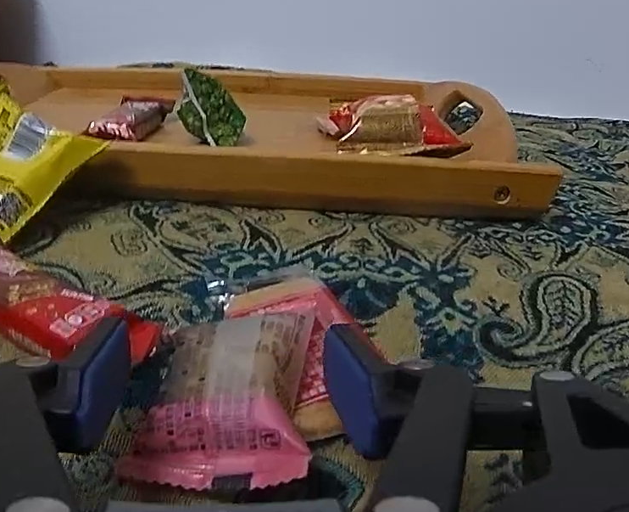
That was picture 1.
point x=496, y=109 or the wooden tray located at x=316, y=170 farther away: Point x=496, y=109
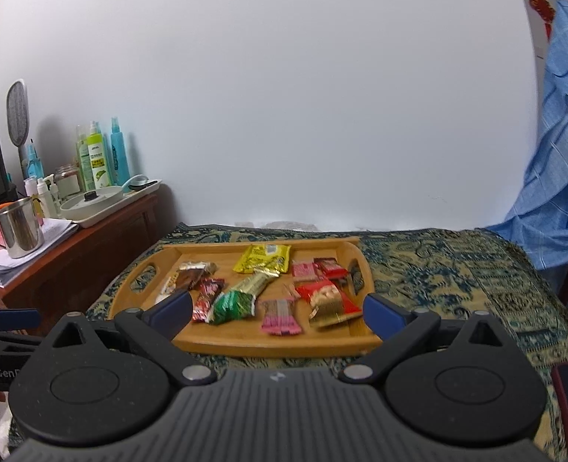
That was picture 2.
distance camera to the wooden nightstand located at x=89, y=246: 0.429 meters
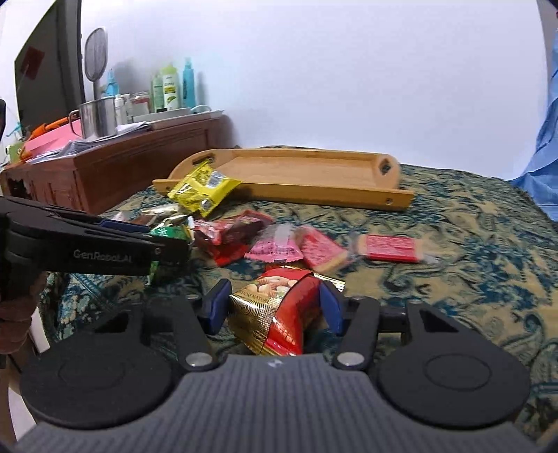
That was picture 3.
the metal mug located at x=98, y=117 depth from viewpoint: 0.427 meters
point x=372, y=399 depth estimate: 0.042 meters
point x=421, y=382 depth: 0.043 meters
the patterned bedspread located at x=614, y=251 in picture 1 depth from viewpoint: 0.268 meters
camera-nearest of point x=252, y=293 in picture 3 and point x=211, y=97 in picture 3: Point x=252, y=293 in picture 3
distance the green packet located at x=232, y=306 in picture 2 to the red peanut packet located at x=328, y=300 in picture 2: 0.113 meters
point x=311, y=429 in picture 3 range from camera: 0.036 meters
